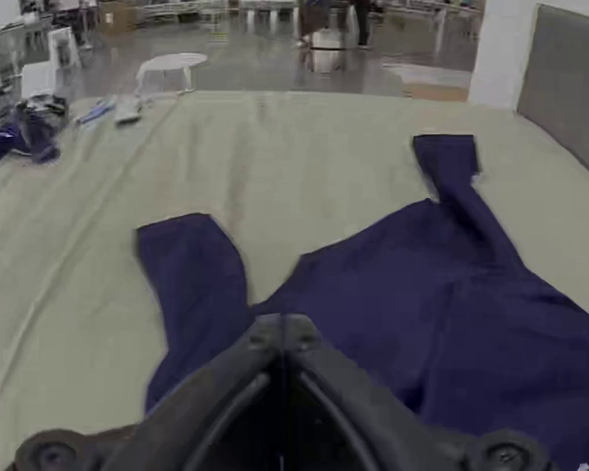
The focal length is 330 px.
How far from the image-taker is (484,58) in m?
1.187

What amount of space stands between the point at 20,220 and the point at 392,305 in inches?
23.15

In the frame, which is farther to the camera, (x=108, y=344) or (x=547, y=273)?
(x=547, y=273)

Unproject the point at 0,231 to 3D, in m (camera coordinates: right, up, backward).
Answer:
(-0.494, -0.016, -0.417)

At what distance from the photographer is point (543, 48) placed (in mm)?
721

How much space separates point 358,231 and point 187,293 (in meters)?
0.249

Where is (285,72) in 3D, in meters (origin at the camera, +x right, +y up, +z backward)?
(-0.079, 1.514, -2.836)

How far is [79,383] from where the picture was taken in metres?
0.277

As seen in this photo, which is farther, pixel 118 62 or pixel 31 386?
pixel 118 62

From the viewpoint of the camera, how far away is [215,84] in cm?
254.0

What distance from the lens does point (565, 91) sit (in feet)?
2.202

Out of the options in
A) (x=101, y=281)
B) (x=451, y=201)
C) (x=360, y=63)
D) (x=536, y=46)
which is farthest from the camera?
(x=360, y=63)

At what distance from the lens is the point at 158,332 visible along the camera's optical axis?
336mm

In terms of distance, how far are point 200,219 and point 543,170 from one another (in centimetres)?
74.7

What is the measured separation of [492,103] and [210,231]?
4.400ft

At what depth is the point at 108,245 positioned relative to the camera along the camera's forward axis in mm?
423

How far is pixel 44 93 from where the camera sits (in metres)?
0.670

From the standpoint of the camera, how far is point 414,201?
0.525 metres

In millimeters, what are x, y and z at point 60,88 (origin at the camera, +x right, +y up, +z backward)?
(-2420, 1425, -2613)

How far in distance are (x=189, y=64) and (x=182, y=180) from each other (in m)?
1.040

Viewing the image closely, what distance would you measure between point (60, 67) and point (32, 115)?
4.190m

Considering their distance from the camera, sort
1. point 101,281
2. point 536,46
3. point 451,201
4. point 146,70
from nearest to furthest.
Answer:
point 101,281 < point 451,201 < point 536,46 < point 146,70

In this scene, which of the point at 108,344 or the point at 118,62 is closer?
the point at 108,344
